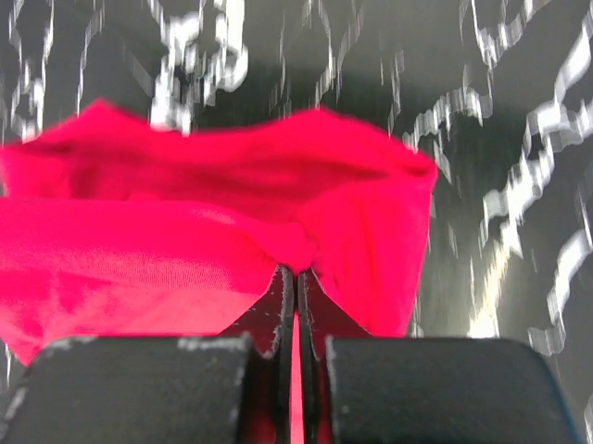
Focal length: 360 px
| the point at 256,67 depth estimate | 0.22 m. |
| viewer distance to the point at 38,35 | 0.23 m. |
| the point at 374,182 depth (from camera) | 0.20 m. |
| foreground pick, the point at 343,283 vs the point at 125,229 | The point at 125,229. |
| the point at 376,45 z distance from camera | 0.21 m. |
